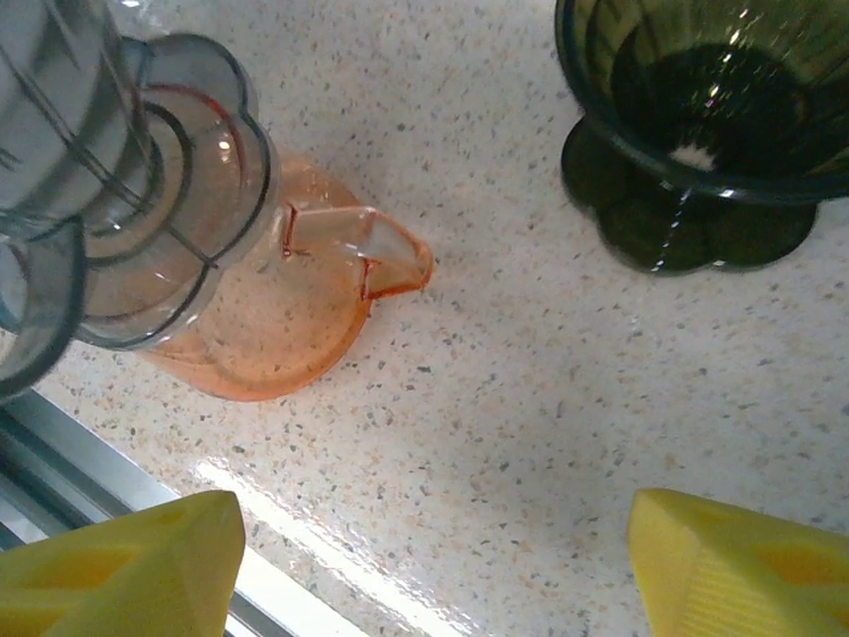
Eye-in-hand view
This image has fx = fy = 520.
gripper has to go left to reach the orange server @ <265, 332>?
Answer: Yep
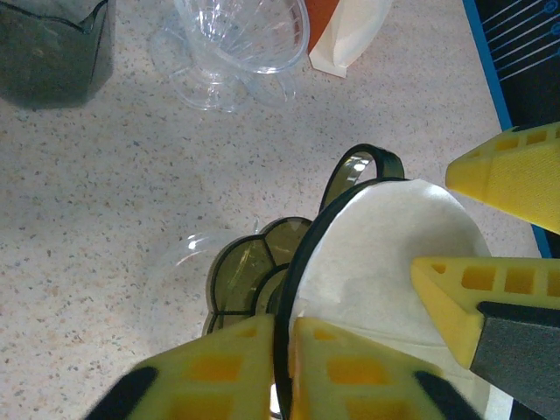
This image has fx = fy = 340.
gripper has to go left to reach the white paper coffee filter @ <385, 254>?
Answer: Nope
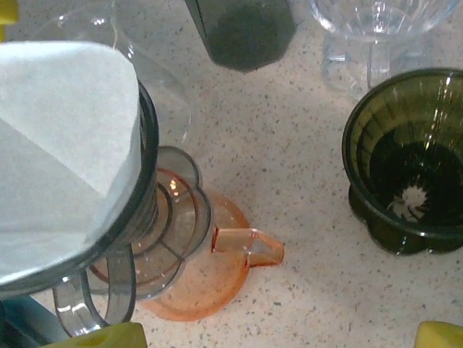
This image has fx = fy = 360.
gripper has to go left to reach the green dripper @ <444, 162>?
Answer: Nope
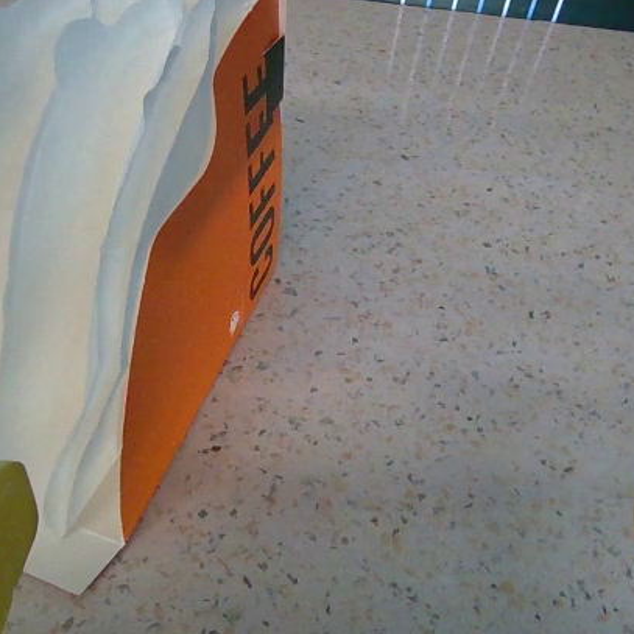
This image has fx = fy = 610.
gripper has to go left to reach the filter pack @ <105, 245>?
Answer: Yep
